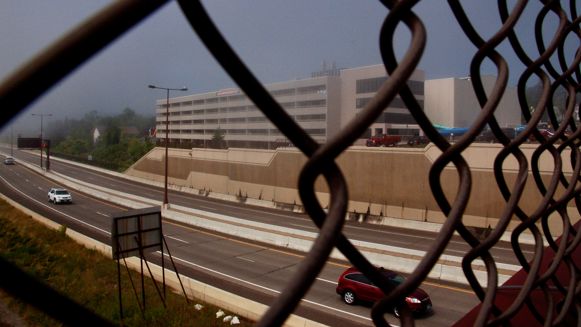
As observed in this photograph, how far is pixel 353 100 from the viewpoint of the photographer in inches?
1641

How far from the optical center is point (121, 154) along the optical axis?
59312 millimetres

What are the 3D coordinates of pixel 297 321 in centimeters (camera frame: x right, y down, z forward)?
(16, 364, 909)

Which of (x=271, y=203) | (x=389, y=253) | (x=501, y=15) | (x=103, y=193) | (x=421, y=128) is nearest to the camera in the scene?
(x=421, y=128)

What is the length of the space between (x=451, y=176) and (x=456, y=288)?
9.12m

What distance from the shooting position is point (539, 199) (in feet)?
59.3

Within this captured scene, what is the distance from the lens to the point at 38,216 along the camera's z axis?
2592 centimetres

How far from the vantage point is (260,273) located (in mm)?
14758

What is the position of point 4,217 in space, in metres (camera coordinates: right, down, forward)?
(-12.47, 2.34, 17.20)

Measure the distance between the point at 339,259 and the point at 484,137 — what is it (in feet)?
52.2

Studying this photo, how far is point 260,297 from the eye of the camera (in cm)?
1215

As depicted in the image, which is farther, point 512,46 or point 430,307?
point 430,307

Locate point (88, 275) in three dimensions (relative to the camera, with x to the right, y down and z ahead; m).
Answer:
(-7.90, 4.38, 15.43)

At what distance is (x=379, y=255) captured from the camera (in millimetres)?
15062

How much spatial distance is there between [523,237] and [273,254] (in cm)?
1145

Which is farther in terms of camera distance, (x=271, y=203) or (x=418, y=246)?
(x=271, y=203)

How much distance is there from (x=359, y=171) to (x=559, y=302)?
26122mm

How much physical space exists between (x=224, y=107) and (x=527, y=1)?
178ft

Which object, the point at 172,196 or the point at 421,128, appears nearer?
the point at 421,128

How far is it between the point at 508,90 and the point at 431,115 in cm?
726

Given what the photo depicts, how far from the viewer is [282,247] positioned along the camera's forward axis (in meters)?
18.8

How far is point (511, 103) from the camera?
38.2 metres

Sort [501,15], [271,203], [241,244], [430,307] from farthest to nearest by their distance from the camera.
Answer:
[271,203] > [241,244] > [430,307] > [501,15]
